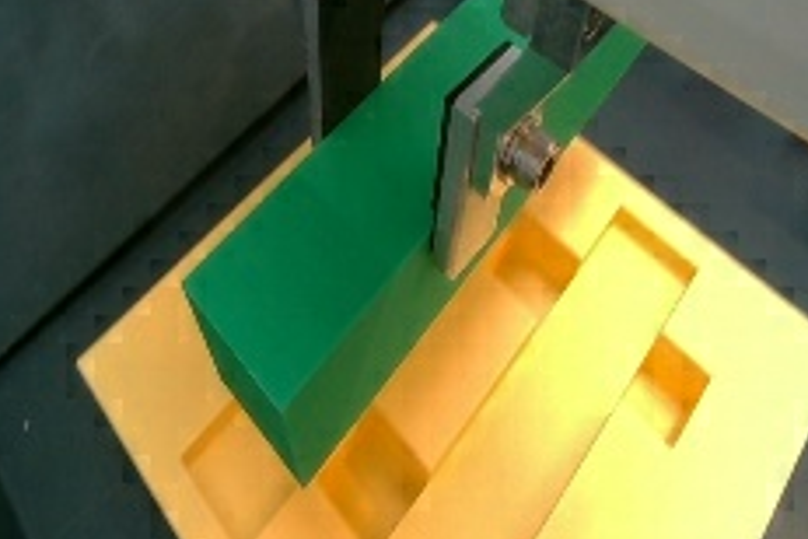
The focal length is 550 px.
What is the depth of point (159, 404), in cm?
22.4
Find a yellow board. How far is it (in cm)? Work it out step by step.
Pixel: (550, 519)
Edges: (120, 437), (806, 437)
Span in pixels = 806 − 120 = 686 px
Actual span ≈ 26.8 cm
Depth = focal length × actual span ÷ span in pixels = 550 × 26.8 ÷ 686 = 21.5 cm
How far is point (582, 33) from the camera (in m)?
0.09
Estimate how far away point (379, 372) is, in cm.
15.2
